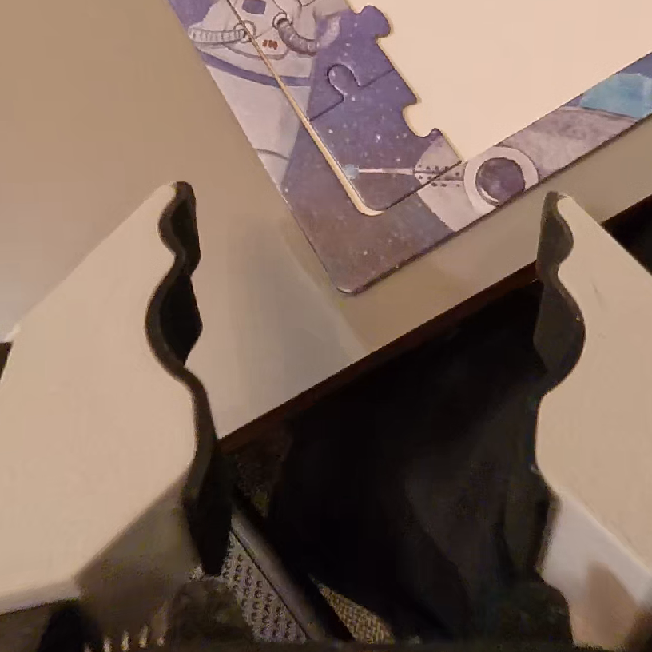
Pixel 260,378 — depth?
[A] 34 cm [B] 72 cm [C] 16 cm
C

Who's closer to the camera, pixel 591,432 or pixel 296,522?
[A] pixel 591,432 [B] pixel 296,522
A

farther from camera: pixel 644,42 or pixel 57,376?
[A] pixel 644,42 [B] pixel 57,376
A

Guess how far pixel 396,358 is from the lens.
[A] 16 cm [B] 8 cm [C] 4 cm
A

Judging from the image, how far is pixel 57,376 from pixel 260,378?
[A] 17 cm [B] 8 cm [C] 4 cm [D] 2 cm
B

